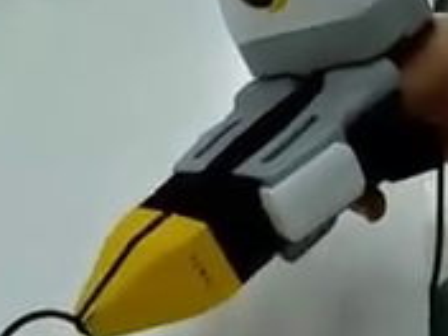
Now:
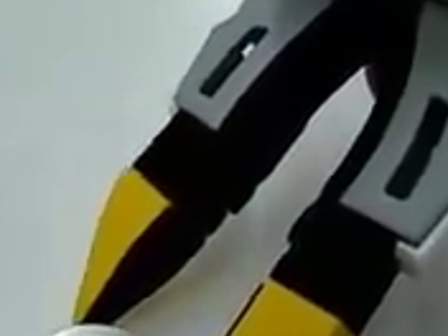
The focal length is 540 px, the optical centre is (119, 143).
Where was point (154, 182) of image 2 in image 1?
moved
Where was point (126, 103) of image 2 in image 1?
[117, 197]
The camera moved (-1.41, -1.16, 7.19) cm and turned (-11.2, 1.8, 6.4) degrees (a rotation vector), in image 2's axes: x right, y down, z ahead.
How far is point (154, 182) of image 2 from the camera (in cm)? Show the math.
Same point in image 1: it moved, so can't triangulate
Depth ~ 14.8 cm
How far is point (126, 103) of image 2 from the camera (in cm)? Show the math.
Same point in image 1: (117, 197)
Lens distortion: small
Without the rotation = (117, 197) rotated by (11.2, -1.8, -6.4) degrees = (100, 92)
Disparity in x = 100 - 126 = -26 px
Pixels from centre = 100 - 119 = -19 px
Depth = (focal length * move right - pixels from centre * move ahead) / disparity = (540 * (-1.41) - (-19) * 7.19) / (-26) = (-761.4 - (-136.61)) / (-26) = -624.79 / (-26) = 24.0 cm
